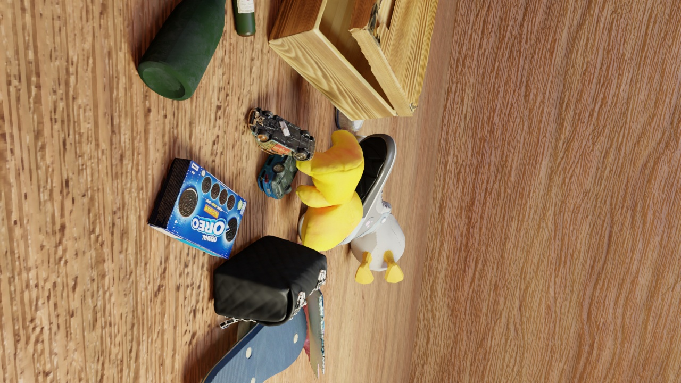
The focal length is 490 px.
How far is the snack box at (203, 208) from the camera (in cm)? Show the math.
Endpoints: (159, 189), (240, 224)
True span ≈ 10.5 cm
Span in the image = √((240 - 159)² + (224 - 189)²) = 88 px
Depth = focal length · true span / span in the image = 490 · 10.5 / 88 = 58.5 cm
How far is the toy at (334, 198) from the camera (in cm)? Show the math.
Endpoints: (334, 131), (334, 247)
True span ≈ 18.9 cm
Span in the image = 247 - 131 = 116 px
Depth = focal length · true span / span in the image = 490 · 18.9 / 116 = 79.8 cm
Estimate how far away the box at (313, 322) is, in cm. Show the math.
Endpoints: (320, 270), (318, 377)
True span ≈ 19.4 cm
Span in the image = √((320 - 318)² + (377 - 270)²) = 107 px
Depth = focal length · true span / span in the image = 490 · 19.4 / 107 = 88.8 cm
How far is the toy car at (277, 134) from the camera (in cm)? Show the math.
Endpoints: (247, 120), (313, 155)
True span ≈ 10.8 cm
Span in the image = √((313 - 247)² + (155 - 120)²) = 75 px
Depth = focal length · true span / span in the image = 490 · 10.8 / 75 = 70.6 cm
